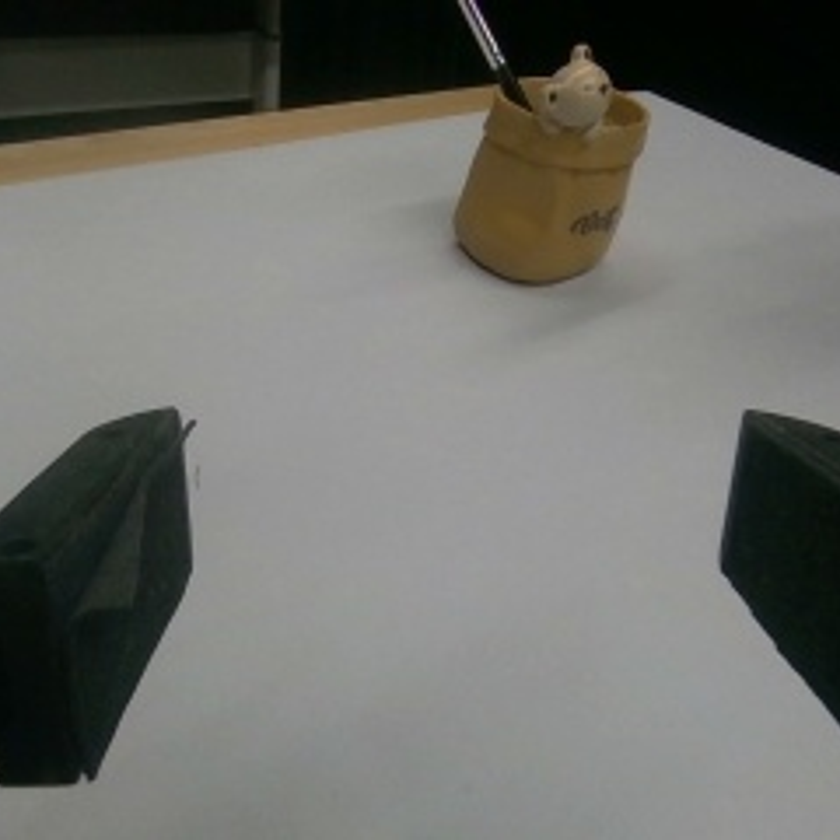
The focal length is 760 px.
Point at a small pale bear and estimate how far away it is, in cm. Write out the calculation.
Position in the image: (579, 89)
Opposite edges: (554, 78), (600, 115)
Apparent size = √((600 - 554)² + (115 - 78)²) = 59 px
Actual size ≈ 2.5 cm
Depth = focal length × actual size / apparent size = 760 × 2.5 / 59 = 32.2 cm
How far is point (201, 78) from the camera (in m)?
1.726
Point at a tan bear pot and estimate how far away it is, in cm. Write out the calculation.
Position in the image: (540, 204)
Opposite edges: (477, 156), (623, 205)
Apparent size = √((623 - 477)² + (205 - 156)²) = 154 px
Actual size ≈ 7.5 cm
Depth = focal length × actual size / apparent size = 760 × 7.5 / 154 = 37.0 cm
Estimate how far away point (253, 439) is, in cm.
26.9
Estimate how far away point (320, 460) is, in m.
0.265
